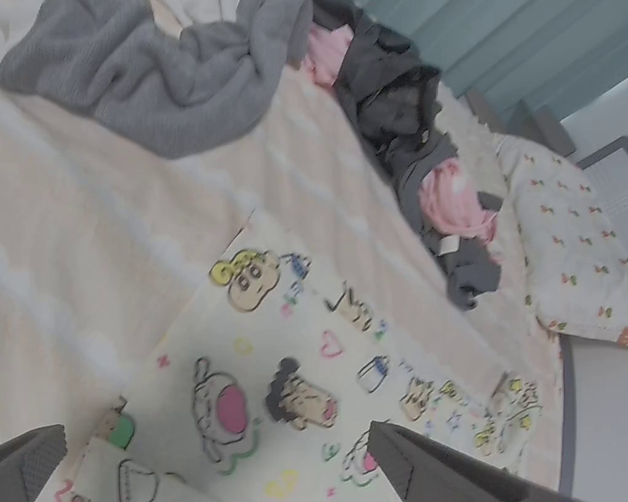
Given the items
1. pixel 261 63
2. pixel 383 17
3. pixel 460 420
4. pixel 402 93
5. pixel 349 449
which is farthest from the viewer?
pixel 383 17

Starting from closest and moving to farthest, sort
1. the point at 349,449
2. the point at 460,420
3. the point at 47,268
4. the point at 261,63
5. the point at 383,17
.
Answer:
the point at 47,268 < the point at 349,449 < the point at 261,63 < the point at 460,420 < the point at 383,17

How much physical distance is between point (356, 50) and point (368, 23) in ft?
0.204

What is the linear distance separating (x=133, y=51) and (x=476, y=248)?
0.425 metres

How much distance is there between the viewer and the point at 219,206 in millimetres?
226

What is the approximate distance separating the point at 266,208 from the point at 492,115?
1.448 m

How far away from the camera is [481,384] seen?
1.288 feet

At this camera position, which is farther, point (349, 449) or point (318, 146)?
point (318, 146)

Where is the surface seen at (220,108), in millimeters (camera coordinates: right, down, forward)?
(-65, -108, 224)

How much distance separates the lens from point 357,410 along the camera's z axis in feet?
0.790

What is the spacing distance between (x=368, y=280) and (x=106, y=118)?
0.847ft

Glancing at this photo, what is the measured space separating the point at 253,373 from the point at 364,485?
135 mm

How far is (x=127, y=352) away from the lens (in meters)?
0.148

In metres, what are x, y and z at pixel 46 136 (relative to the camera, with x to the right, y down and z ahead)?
(-0.164, -0.079, 0.151)

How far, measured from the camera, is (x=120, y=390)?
138mm

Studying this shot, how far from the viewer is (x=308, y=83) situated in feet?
1.298

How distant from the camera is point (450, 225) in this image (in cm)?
39.4

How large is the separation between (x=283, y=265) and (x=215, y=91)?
0.471 ft

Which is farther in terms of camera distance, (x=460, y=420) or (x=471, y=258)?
(x=471, y=258)

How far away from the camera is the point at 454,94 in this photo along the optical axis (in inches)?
53.26

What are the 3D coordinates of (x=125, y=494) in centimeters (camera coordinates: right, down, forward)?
(-8.7, 12.5, 11.5)

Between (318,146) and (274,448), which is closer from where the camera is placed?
(274,448)

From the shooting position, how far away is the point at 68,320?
13.2cm
